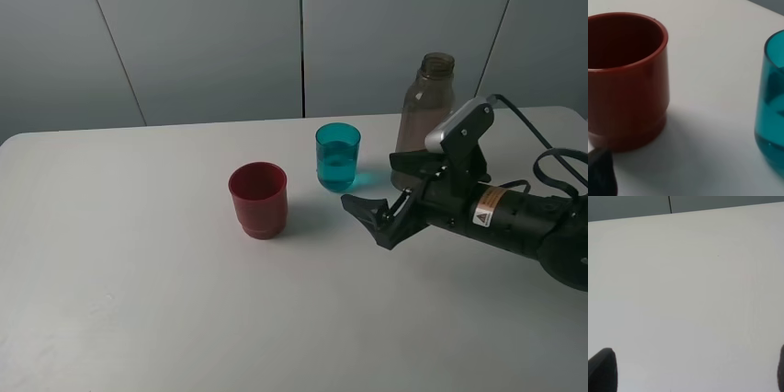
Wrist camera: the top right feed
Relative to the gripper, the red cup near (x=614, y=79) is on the left.
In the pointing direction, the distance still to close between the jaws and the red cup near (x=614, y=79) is 0.09 m.
